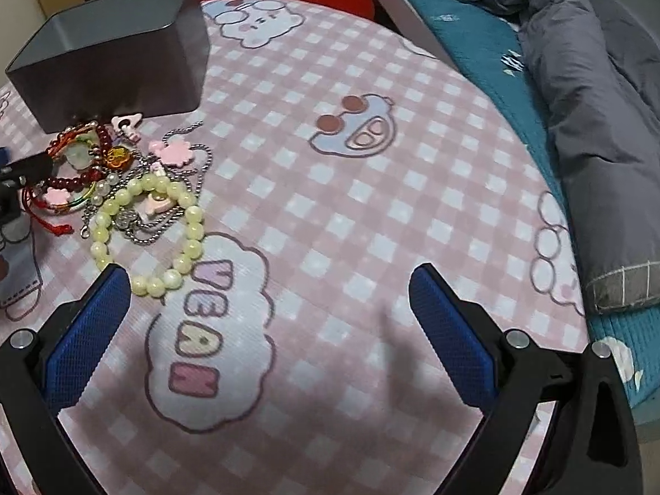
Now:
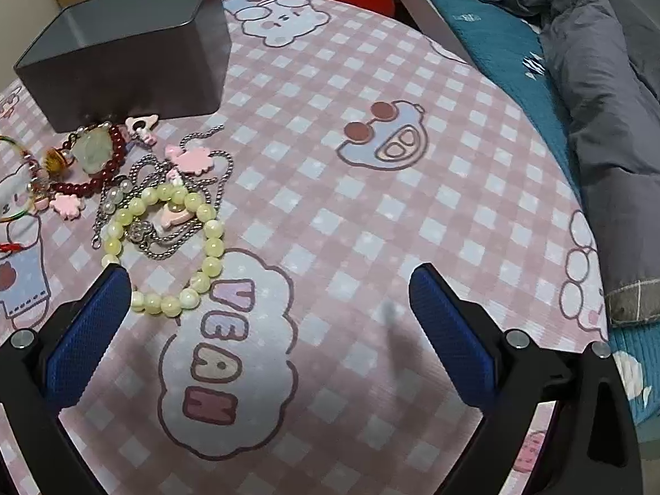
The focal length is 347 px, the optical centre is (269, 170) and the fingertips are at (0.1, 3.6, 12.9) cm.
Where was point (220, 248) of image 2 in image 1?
[200, 232]
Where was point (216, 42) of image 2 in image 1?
[196, 45]
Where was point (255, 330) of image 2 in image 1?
[234, 306]
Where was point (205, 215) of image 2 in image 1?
[186, 201]
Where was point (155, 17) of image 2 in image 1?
[138, 21]
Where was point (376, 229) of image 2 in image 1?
[346, 211]
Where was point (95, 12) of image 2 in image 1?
[81, 17]
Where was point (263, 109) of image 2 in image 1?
[240, 106]
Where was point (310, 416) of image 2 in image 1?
[289, 387]
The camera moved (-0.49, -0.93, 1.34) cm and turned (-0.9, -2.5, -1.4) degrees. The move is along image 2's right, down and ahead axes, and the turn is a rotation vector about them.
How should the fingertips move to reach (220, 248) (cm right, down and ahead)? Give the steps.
In image 1: (200, 232)
Lens distortion: small
Corrected for the turn = (200, 232) rotated by (0.9, 2.5, 1.4) degrees = (214, 224)
Shift in y = 224 - 248 = -24 px
Pixels from centre = 224 - 170 = 54 px
Depth = (focal length * move down - pixels from centre * move ahead) / shift = (347 * (-0.93) - 54 * 1.34) / (-24) = (-322.71 - 72.36) / (-24) = -395.07 / (-24) = 16.5 cm
Right of the camera = (x - centre x) * depth / focal length = (220 - 269) * 16.5 / 347 = -2.3 cm
Down from the camera = (y - centre y) * depth / focal length = (248 - 170) * 16.5 / 347 = 3.7 cm
From the fingertips = (right, down, depth) - fingertips = (-2.3, 3.7, 16.5) - (0.1, 3.6, 12.9) = (-2.4, 0.1, 3.6) cm
Between the fingers? no
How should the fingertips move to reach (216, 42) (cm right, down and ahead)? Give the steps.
In image 1: (196, 45)
Lens distortion: small
Corrected for the turn = (196, 45) rotated by (0.9, 2.5, 1.4) degrees = (214, 38)
Shift in y = 38 - 42 = -4 px, too small to triangulate
Depth ~ 22.2 cm
Right of the camera ~ -3.6 cm
Down from the camera ~ -8.7 cm
From the fingertips = (right, down, depth) - fingertips = (-3.6, -8.7, 22.2) - (0.1, 3.6, 12.9) = (-3.7, -12.3, 9.3) cm
Between the fingers? no
